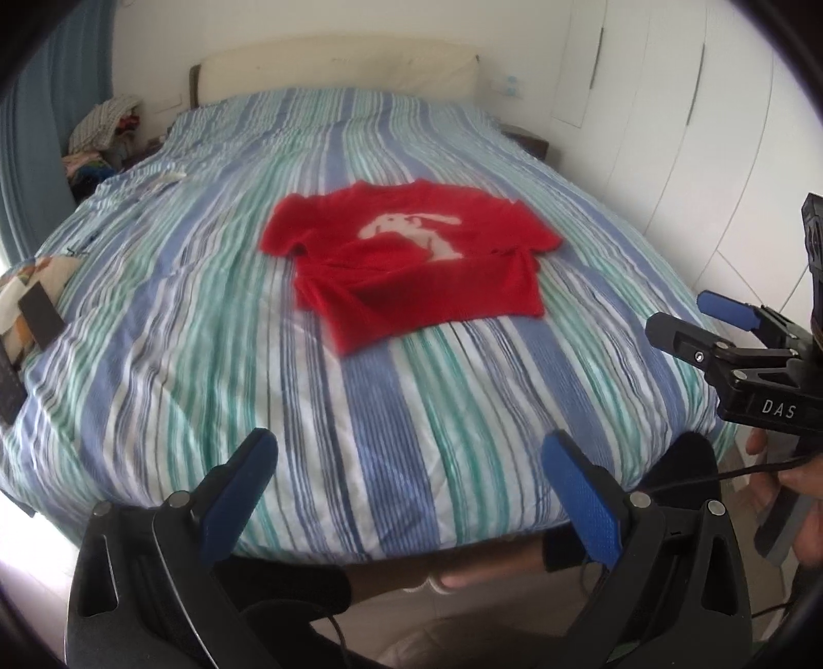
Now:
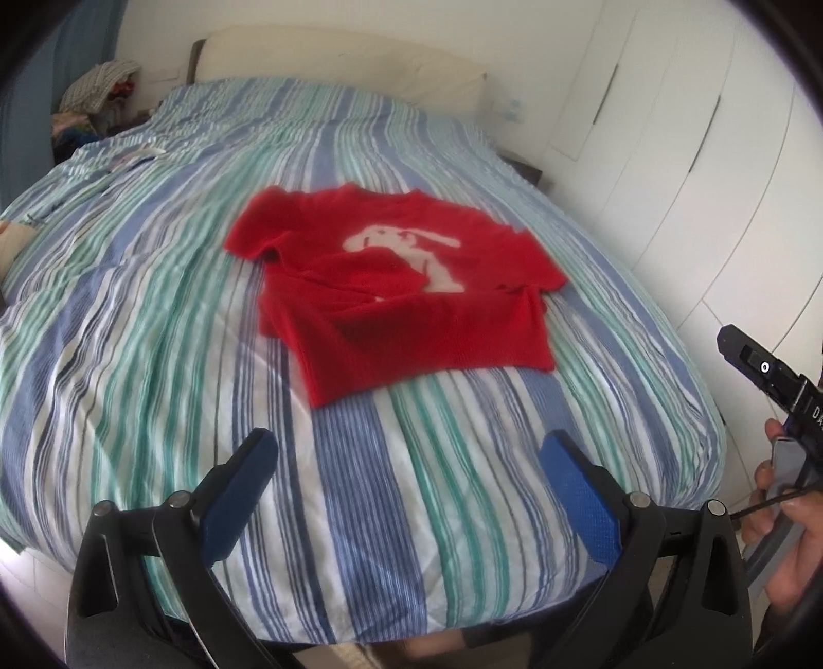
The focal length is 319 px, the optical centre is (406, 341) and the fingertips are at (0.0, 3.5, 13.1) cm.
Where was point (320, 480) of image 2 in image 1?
[348, 407]
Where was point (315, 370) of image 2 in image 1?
[341, 330]
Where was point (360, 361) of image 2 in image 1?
[377, 319]
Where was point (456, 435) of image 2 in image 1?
[456, 369]
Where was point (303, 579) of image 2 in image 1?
[334, 482]
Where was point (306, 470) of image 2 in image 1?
[337, 401]
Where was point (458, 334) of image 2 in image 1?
[457, 292]
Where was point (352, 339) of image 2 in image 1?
[369, 304]
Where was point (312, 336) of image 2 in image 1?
[338, 305]
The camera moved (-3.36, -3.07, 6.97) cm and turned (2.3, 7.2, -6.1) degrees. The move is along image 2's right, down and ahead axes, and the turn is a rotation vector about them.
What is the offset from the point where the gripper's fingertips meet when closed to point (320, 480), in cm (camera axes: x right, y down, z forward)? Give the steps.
Match in image 1: (348, 407)
Lens distortion: too large to triangulate
Estimated depth ≈ 18.9 cm
Right of the camera ≈ -5.7 cm
Down from the camera ≈ 9.1 cm
Offset = (right, down, depth) − fingertips = (-5.7, 9.1, 18.9) − (0.0, 3.5, 13.1) = (-5.7, 5.6, 5.8) cm
Between the fingers? no
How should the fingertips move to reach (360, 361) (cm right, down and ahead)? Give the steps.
Match in image 1: (377, 319)
Lens distortion: small
Corrected for the turn = (377, 319) rotated by (-2.3, -7.2, 6.1) degrees = (338, 326)
Shift in y = 326 − 361 = -35 px
Pixels from centre = 326 − 341 = -15 px
Depth = (focal length × move down − pixels from centre × move ahead) ÷ shift = (319 × (-3.07) − (-15) × 6.97) ÷ (-35) = (-979.33 − (-104.55)) ÷ (-35) = -874.78 ÷ (-35) = 25.0 cm
Right of the camera = (x − centre x) × depth ÷ focal length = (360 − 406) × 25.0 ÷ 319 = -3.6 cm
Down from the camera = (y − centre y) × depth ÷ focal length = (361 − 341) × 25.0 ÷ 319 = 1.6 cm
Offset = (right, down, depth) − fingertips = (-3.6, 1.6, 25.0) − (0.0, 3.5, 13.1) = (-3.6, -1.9, 11.9) cm
Between the fingers? no
